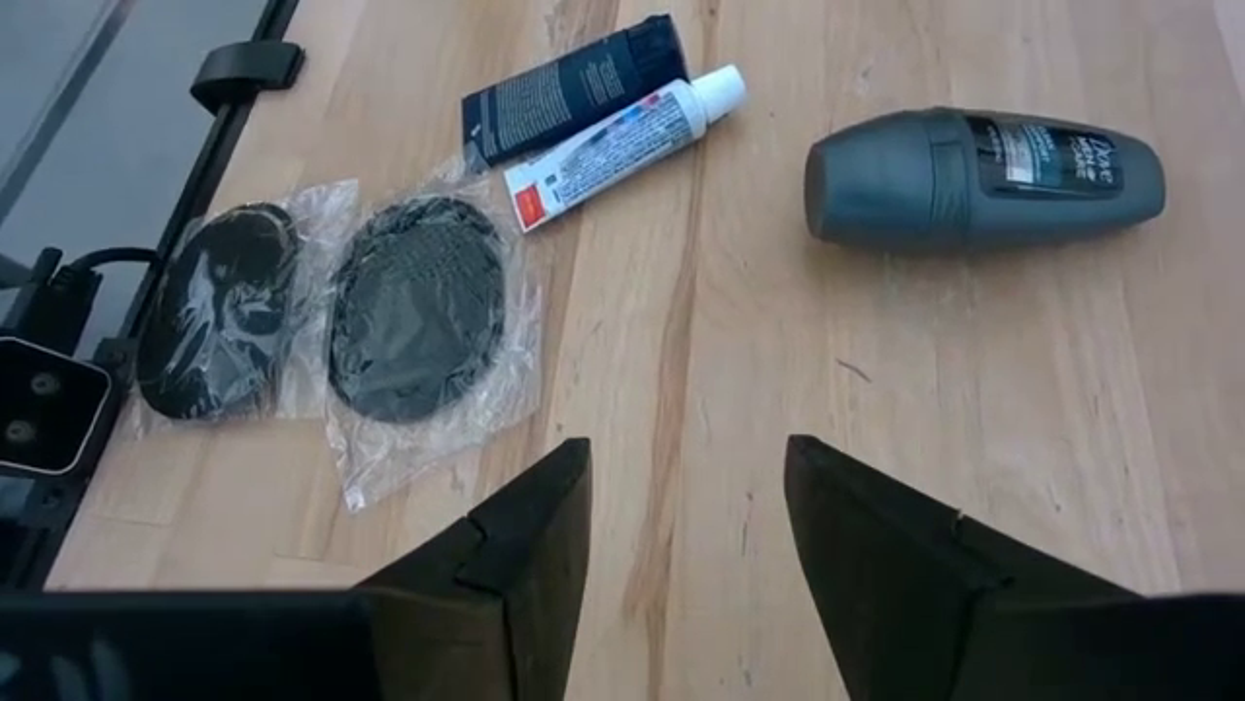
How broad is the dark grey bottle?
(a) 4.1 centimetres (b) 2.7 centimetres
Answer: a
From where this photo was taken, how far away is the white printed tube?
(a) 24.3 centimetres (b) 7.0 centimetres (c) 13.0 centimetres (d) 3.8 centimetres
Answer: a
i need the depth for the dark grey bottle
(a) 38.3 centimetres (b) 26.8 centimetres (c) 18.7 centimetres (d) 54.8 centimetres
Answer: c
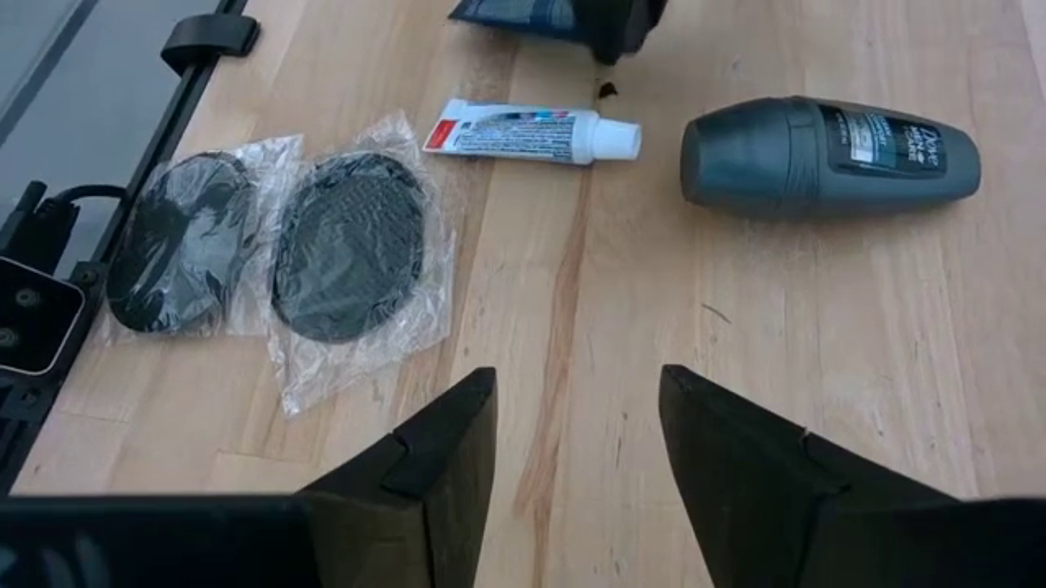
How broad is the dark grey roll-on deodorant?
(a) 8.4 centimetres (b) 16.6 centimetres (c) 4.2 centimetres (d) 2.1 centimetres
Answer: c
From where this photo was taken, how far away is the dark grey roll-on deodorant?
(a) 18.8 centimetres (b) 40.2 centimetres (c) 27.4 centimetres
Answer: a
i need the depth for the thin white tube
(a) 23.9 centimetres (b) 12.7 centimetres
Answer: a
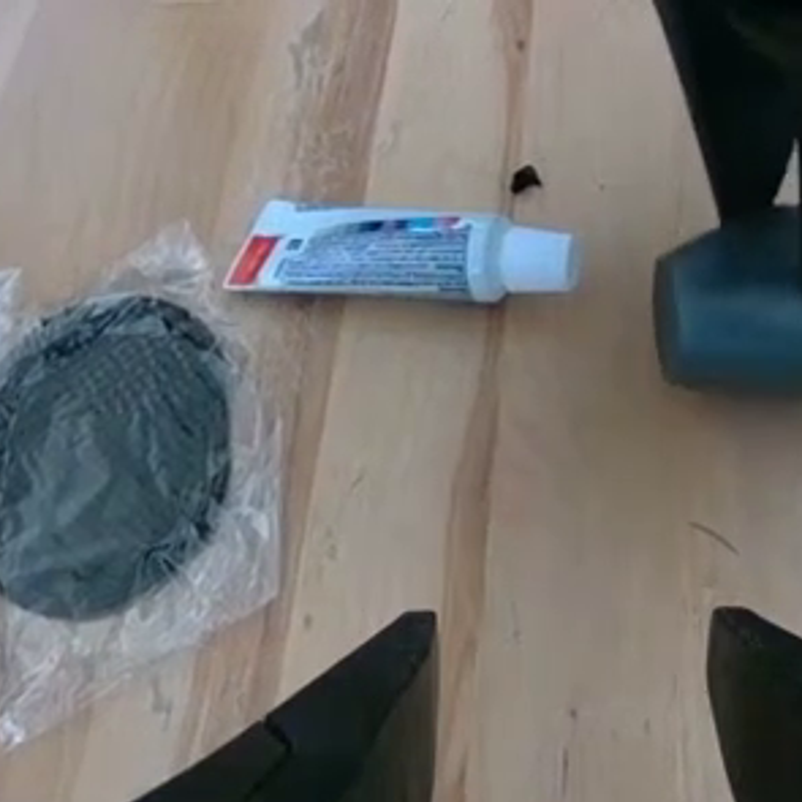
How broad is the thin white tube?
(a) 2.5 centimetres (b) 7.5 centimetres (c) 4.3 centimetres (d) 1.4 centimetres
Answer: a
From where this photo was taken, how far away is the thin white tube?
(a) 17.0 centimetres (b) 24.1 centimetres (c) 48.4 centimetres (d) 34.2 centimetres
Answer: b
